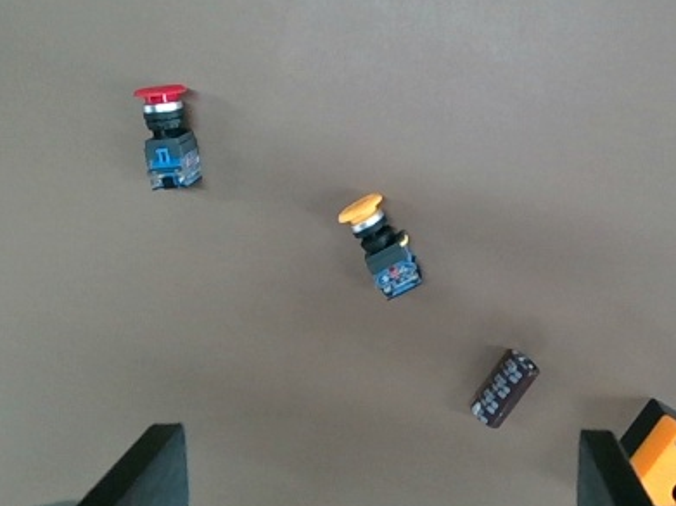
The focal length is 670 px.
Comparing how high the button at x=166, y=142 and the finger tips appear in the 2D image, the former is higher.
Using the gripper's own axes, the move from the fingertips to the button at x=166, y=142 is 7.4 in left, 2.6 in up and 14.0 in forward.
